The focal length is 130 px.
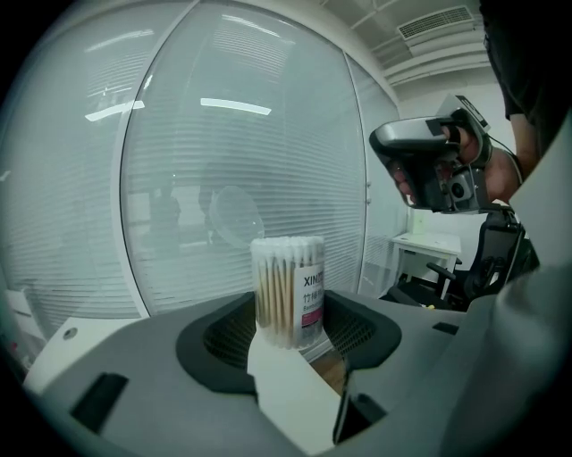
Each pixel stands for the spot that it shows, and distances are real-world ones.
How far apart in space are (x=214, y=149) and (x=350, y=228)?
677 mm

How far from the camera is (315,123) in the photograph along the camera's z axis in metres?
0.476

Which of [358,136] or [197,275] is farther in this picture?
[358,136]

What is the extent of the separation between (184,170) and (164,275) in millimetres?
292

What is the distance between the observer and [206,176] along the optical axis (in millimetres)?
322

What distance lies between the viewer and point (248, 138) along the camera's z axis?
1.186 feet

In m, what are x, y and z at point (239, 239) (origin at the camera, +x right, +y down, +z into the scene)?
(-0.143, 0.035, 0.394)

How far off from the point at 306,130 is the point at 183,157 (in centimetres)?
43.6

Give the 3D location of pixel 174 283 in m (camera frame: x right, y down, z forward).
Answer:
(-0.318, 0.157, 0.300)

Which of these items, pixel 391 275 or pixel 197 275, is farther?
pixel 391 275

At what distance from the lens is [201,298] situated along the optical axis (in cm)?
34.4

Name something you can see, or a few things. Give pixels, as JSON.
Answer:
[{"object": "container", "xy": [289, 290]}]

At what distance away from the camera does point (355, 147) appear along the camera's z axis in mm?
615

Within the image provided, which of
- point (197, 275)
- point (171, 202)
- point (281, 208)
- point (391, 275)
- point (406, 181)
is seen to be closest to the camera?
point (406, 181)

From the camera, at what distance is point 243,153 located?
363 mm

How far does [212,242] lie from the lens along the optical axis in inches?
13.88

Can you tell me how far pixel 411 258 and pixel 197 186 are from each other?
6.491ft

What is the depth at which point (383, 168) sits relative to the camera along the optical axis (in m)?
0.799
